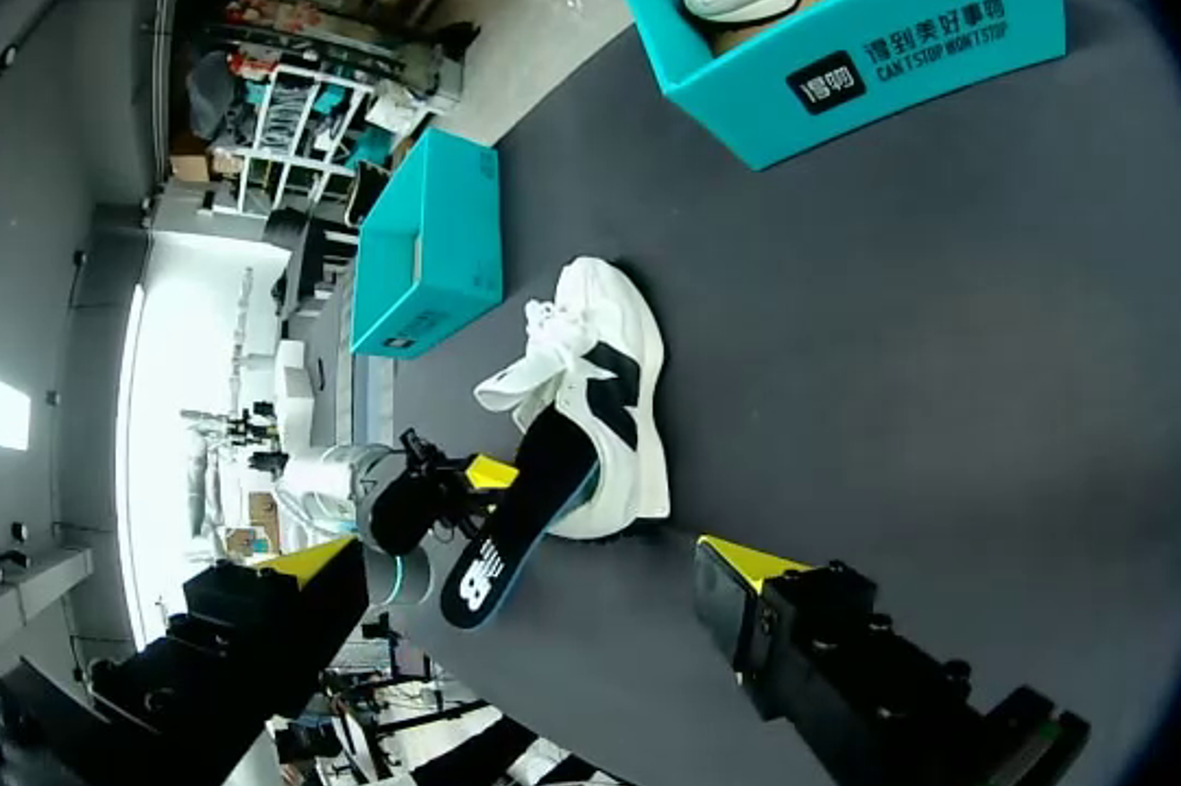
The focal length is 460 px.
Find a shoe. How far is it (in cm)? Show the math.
Pixel: (592, 363)
Edge pixels: (536, 304), (653, 517)
Size in pixels = √((653 - 536)² + (517 - 304)²) = 243 px
True size ≈ 23.9 cm
Distance from the camera = focal length · true size / size in pixels = 460 · 23.9 / 243 = 45.2 cm
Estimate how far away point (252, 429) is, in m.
1.607
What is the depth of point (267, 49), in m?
2.189
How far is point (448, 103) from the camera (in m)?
2.873
